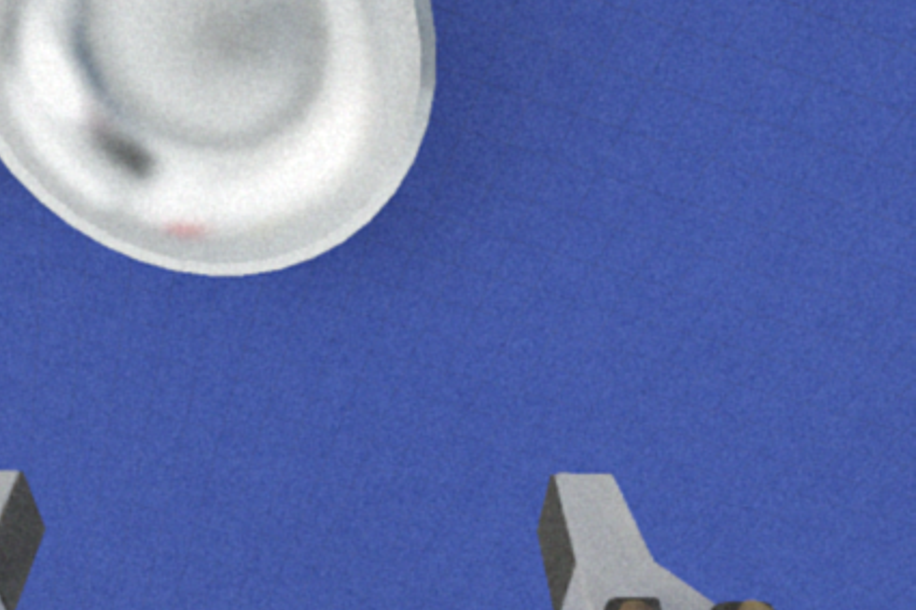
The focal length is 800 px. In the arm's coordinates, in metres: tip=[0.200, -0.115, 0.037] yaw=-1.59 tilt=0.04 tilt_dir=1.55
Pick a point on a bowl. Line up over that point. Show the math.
Bowl: at (199, 102)
Spot straight below the gripper: (332, 202)
Error right in the picture ≈ -0.030 m
Error up in the picture ≈ 0.026 m
Picture right, in the arm's axes = (cos(yaw), sin(yaw)) = (cos(-1.59), sin(-1.59)) = (-0.019, -1.000)
Picture up, in the arm's axes = (-sin(yaw), cos(yaw)) = (1.000, -0.019)
Move = error right · picture right + error up · picture up = -0.030 · (-0.019, -1.000) + 0.026 · (1.000, -0.019) = (0.027, 0.030) m
Target = tip + move = (0.200, -0.115) + (0.027, 0.030) = (0.227, -0.085) m
Distance to move = √(0.027² + 0.030²) = 0.040 m
Lined up before moving (within 0.02 m)? 0.040 ≥ 0.02, so no
